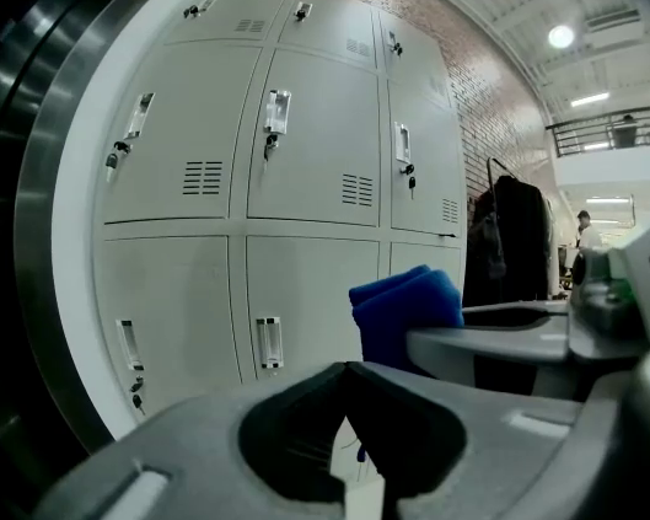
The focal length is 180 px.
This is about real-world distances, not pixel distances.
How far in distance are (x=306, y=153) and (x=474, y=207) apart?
129.6cm

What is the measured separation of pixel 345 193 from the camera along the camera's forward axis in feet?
1.189

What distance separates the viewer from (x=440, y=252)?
0.436 metres

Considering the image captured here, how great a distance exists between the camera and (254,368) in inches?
12.70

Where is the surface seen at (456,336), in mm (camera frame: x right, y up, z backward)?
(67, -39, -76)

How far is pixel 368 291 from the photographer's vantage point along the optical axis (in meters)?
0.139

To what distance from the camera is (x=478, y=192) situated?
106.0 centimetres

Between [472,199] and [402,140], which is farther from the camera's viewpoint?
[472,199]

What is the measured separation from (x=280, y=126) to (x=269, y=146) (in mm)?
54

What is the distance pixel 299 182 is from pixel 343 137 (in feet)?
0.471

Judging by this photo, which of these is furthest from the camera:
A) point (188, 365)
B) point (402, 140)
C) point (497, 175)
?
point (497, 175)

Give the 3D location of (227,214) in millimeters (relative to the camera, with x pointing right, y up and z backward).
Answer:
(-168, 80, -307)

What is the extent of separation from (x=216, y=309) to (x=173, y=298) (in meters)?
0.082

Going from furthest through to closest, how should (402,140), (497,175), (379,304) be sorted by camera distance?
(497,175)
(402,140)
(379,304)

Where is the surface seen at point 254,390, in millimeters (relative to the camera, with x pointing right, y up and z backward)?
(-31, -54, -66)

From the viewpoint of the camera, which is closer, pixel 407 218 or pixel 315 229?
pixel 315 229

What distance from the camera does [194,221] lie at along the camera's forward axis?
292mm

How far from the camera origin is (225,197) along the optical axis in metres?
0.304

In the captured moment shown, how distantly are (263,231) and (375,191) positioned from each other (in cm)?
24.2

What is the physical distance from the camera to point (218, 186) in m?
0.300

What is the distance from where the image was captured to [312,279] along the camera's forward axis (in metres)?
0.350

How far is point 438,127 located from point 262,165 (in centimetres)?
50.5

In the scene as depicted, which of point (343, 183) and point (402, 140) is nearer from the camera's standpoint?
point (343, 183)
